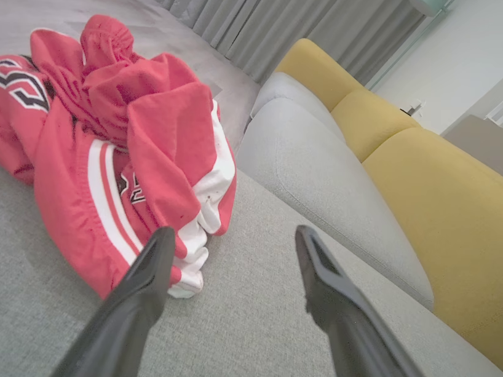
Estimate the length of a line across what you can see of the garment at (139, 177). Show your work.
Physical size ≈ 22.8 cm
Edges: (32, 32), (204, 264)
Size in pixels = √((204 - 32)² + (264 - 32)²) = 289 px
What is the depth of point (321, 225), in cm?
65.4
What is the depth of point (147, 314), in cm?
7.8
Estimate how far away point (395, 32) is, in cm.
315.9
